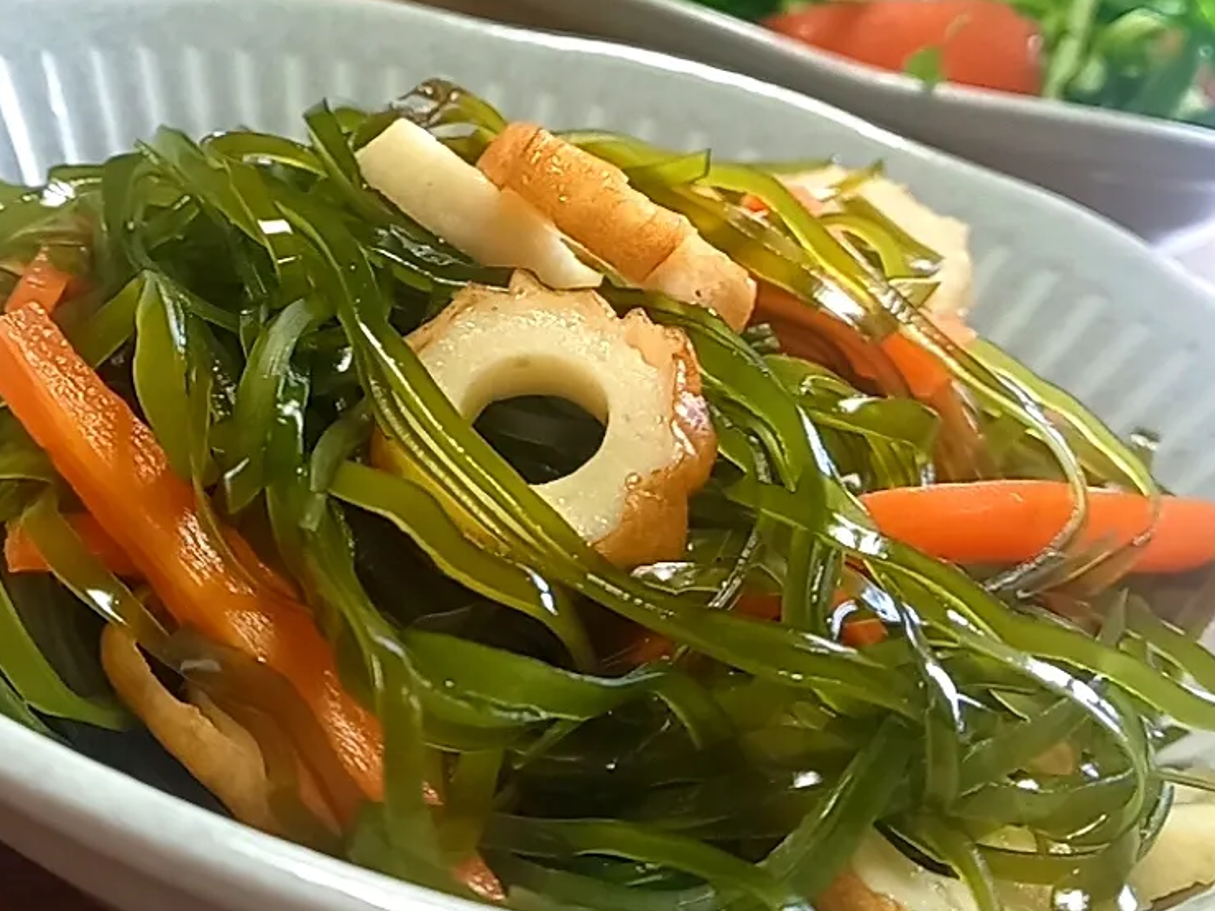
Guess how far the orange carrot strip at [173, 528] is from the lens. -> 0.216 metres from the camera.
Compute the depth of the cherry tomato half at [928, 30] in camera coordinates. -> Estimated at 0.381 metres.
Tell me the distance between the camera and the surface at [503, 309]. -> 0.229 metres, roughly.
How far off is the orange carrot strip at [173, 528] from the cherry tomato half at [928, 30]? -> Just about 0.190 metres.
